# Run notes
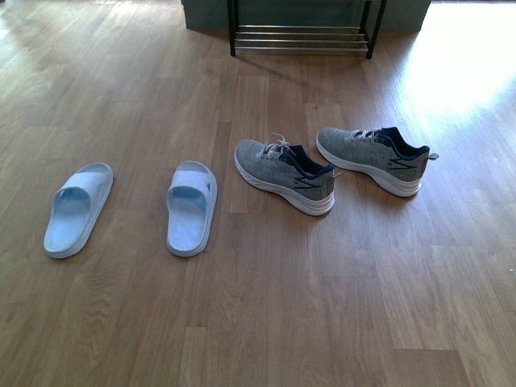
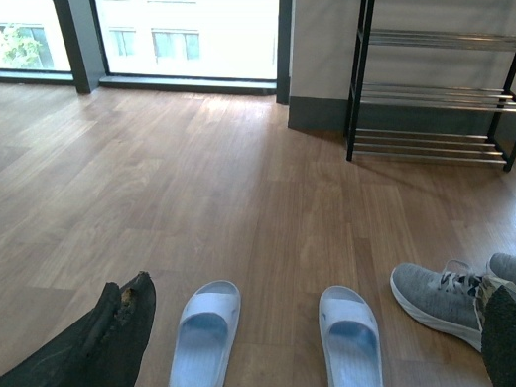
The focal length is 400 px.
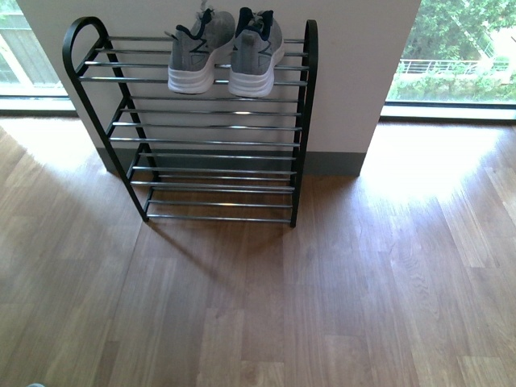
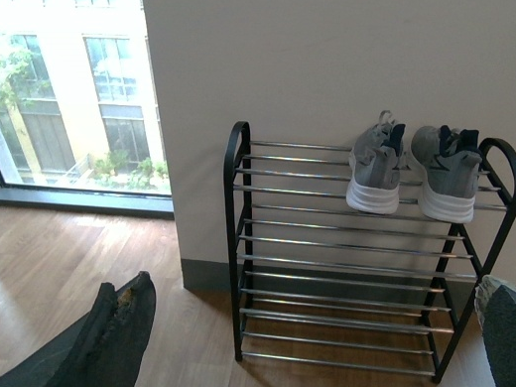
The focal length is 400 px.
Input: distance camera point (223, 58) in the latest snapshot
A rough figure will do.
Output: ~30 inches
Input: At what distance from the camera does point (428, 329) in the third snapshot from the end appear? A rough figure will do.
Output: ~26 inches
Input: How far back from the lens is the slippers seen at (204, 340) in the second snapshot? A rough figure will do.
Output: ~25 inches
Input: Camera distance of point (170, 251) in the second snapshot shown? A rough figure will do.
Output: ~34 inches
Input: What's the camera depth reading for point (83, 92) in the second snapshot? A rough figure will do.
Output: ~75 inches
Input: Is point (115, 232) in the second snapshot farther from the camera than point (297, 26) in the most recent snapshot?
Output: yes
